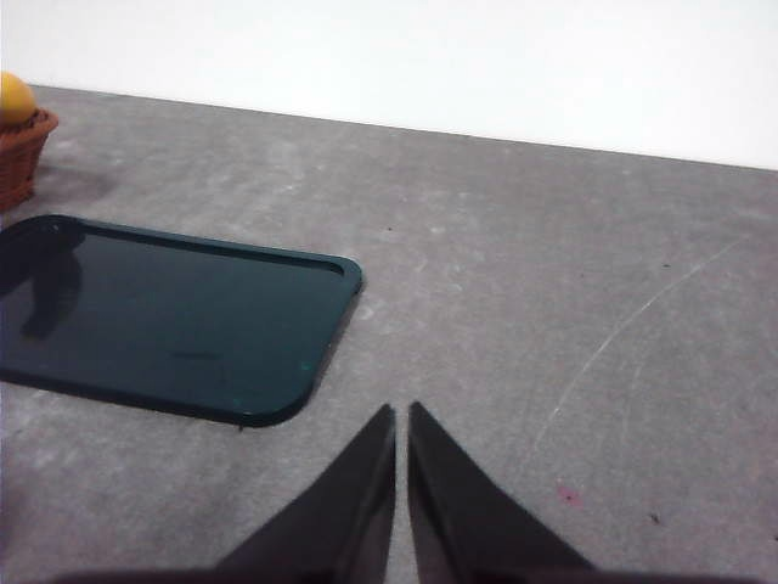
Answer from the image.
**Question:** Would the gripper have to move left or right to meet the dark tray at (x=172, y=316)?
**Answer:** left

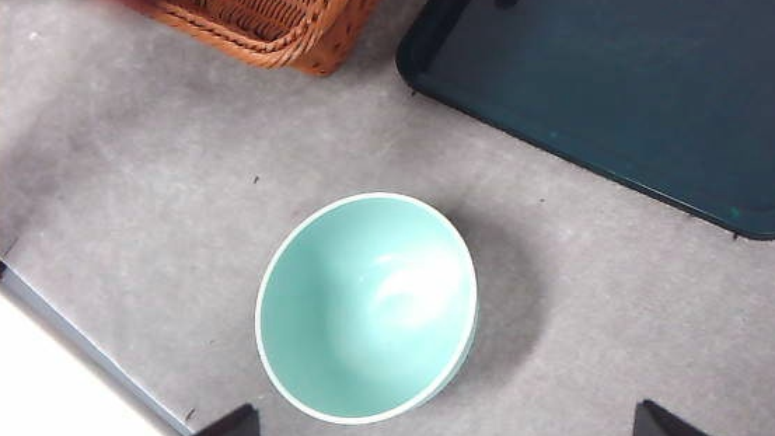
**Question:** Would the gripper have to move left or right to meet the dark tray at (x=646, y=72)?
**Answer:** right

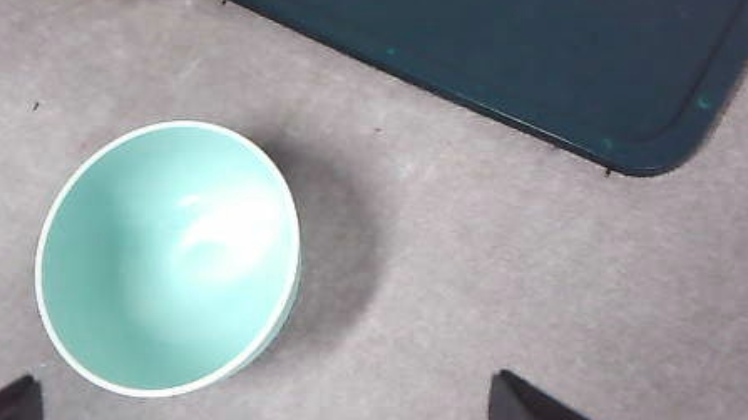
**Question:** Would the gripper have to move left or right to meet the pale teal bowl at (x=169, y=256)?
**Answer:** left

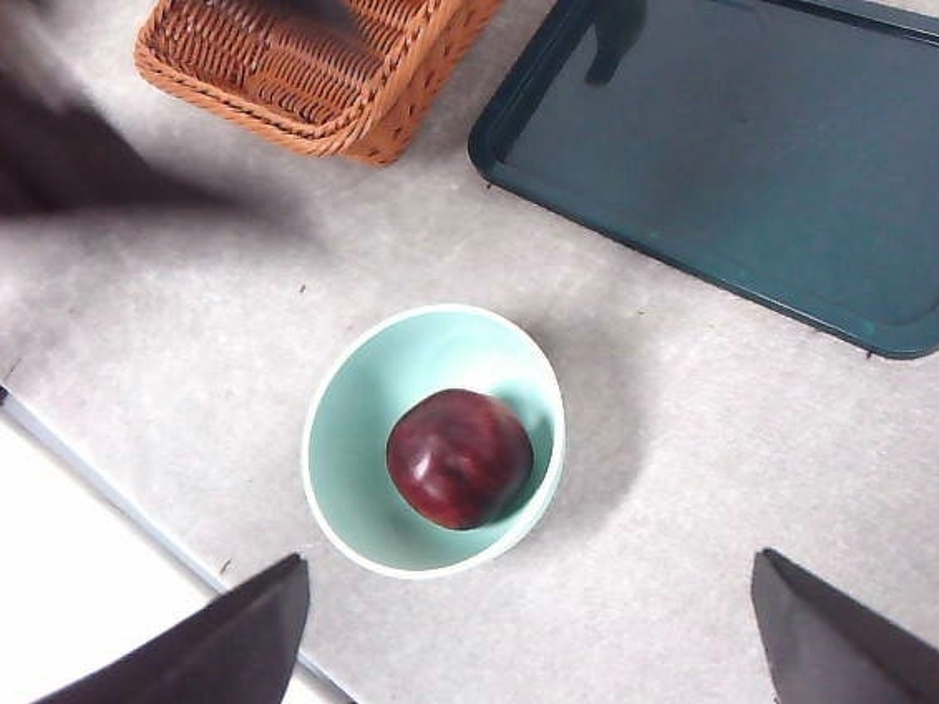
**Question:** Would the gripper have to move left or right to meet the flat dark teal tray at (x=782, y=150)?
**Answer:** right

